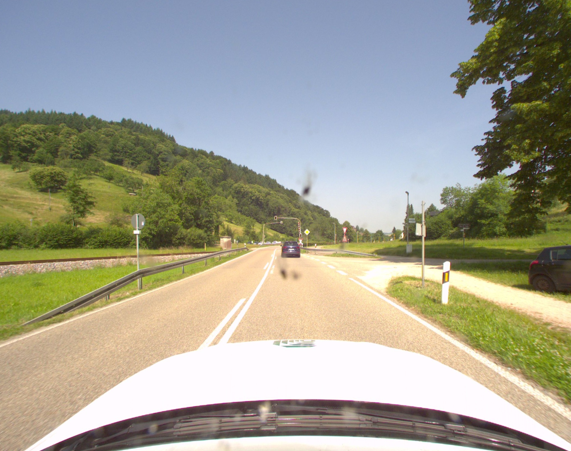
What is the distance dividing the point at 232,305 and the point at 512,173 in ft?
57.7

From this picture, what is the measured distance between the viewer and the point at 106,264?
73.1ft

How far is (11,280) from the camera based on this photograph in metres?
13.9

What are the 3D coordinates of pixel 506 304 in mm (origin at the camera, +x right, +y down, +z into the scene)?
(5148, 1820, 5870)

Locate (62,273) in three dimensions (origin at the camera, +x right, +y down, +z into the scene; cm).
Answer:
(-1527, 327, 1798)

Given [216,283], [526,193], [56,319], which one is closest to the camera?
[56,319]

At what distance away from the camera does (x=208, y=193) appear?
69.3 meters

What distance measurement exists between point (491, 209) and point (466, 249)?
53647 millimetres

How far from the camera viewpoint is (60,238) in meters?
42.5

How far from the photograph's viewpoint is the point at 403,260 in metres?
20.8

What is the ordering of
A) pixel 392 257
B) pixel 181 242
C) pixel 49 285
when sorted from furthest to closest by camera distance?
pixel 181 242, pixel 392 257, pixel 49 285

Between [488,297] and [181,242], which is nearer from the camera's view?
[488,297]

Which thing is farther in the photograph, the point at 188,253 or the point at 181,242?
the point at 181,242

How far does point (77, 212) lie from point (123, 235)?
782 centimetres

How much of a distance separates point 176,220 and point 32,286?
51.4 m

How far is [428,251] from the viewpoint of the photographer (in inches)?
920

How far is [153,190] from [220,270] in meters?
43.8

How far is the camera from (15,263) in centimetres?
1928

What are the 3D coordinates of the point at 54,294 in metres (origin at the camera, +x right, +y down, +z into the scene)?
(-8.99, 2.69, 10.18)

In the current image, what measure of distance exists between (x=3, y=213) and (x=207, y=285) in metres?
107

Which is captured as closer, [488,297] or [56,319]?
[56,319]

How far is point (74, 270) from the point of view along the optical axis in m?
19.3

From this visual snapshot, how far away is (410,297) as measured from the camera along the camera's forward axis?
243 inches
